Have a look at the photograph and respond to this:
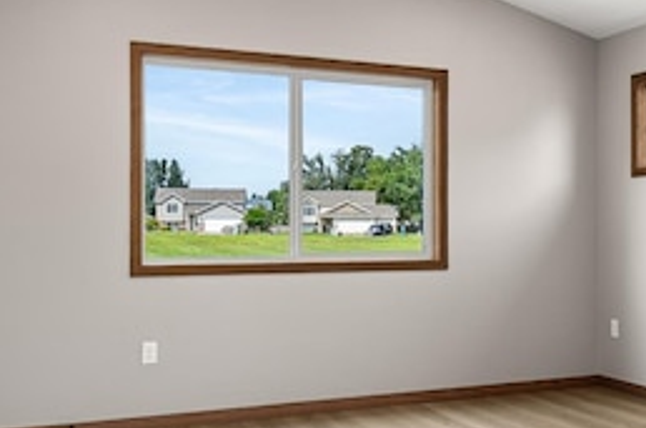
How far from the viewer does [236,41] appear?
5.58 metres

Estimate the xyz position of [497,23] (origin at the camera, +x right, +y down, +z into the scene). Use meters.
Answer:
(1.11, -1.22, 6.09)

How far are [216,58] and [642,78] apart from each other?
8.48 feet

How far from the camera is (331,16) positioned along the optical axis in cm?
575

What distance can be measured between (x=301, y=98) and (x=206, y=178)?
0.73 metres

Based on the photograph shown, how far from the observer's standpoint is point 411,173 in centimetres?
602

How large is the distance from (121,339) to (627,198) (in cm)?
315

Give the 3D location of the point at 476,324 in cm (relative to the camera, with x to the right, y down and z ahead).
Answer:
(97, 70, 599)

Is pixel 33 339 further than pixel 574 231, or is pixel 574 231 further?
pixel 574 231

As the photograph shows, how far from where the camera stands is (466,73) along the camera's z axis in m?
6.01

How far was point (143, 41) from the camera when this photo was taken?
213 inches

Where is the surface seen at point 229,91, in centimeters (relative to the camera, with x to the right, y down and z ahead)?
(-51, -70, 570)

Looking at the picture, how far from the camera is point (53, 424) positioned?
17.2 feet

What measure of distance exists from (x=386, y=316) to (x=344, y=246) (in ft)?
1.62

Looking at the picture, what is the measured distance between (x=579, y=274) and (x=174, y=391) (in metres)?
2.69

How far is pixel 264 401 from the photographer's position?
18.2 ft

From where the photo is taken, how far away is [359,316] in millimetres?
5744

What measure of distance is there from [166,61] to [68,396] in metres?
1.85

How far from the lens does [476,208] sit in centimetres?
599
